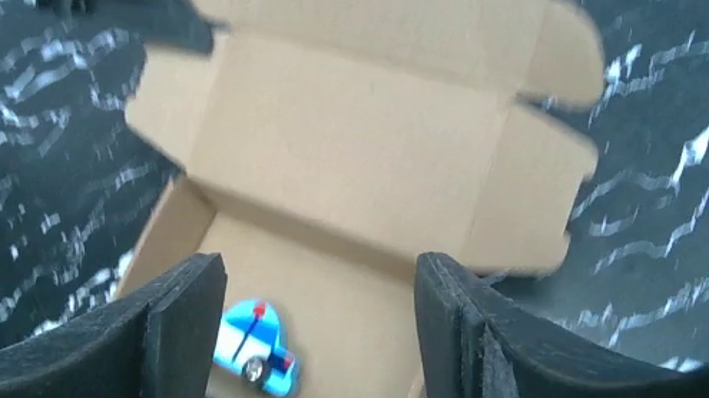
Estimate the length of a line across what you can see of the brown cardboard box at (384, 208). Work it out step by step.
True size ≈ 25.6 cm
Edge pixels: (128, 122), (556, 267)
Apparent size = sqrt((556 - 128)^2 + (267 - 122)^2) = 452 px
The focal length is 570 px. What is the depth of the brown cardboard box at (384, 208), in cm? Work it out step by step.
Depth = focal length * true size / apparent size = 570 * 25.6 / 452 = 32.3 cm
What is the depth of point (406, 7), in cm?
28.9
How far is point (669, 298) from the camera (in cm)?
29.3
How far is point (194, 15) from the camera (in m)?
0.325
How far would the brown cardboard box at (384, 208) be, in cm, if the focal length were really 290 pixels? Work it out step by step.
Depth = focal length * true size / apparent size = 290 * 25.6 / 452 = 16.4 cm
